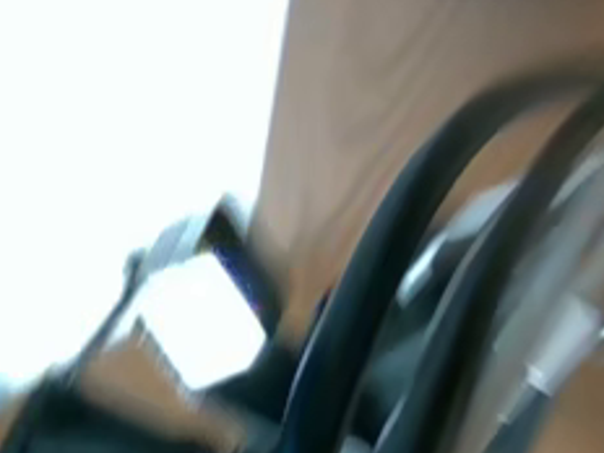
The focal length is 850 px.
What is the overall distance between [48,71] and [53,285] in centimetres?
36.0

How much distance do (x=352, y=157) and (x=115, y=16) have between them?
0.723ft

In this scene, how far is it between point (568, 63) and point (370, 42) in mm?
189

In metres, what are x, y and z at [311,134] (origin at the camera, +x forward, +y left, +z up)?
(0.761, -0.006, 0.080)

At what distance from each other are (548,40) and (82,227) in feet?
1.718

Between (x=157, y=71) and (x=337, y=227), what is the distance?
0.752 feet

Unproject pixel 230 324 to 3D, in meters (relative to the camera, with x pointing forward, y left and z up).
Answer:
(0.244, 0.021, -0.029)

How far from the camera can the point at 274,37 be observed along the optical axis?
0.727m

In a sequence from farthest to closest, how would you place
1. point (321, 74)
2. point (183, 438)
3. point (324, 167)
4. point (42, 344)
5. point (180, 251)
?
point (42, 344) → point (324, 167) → point (321, 74) → point (183, 438) → point (180, 251)

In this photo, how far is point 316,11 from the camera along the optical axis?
2.126 ft

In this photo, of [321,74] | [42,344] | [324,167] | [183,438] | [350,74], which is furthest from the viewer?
[42,344]

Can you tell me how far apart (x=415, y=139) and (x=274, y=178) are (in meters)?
0.323

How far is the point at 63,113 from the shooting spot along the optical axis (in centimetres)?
65.5

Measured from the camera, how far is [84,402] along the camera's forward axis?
0.950ft

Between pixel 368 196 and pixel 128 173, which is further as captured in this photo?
pixel 128 173

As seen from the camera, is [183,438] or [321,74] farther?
[321,74]

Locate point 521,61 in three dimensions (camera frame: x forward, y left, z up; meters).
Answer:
(0.464, -0.114, 0.085)

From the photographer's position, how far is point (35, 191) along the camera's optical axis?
72.8cm

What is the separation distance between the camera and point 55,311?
97.3 cm

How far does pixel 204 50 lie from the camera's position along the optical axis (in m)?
0.689

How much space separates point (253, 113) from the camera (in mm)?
817

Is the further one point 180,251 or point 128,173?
point 128,173

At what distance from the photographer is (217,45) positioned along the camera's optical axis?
2.268 feet
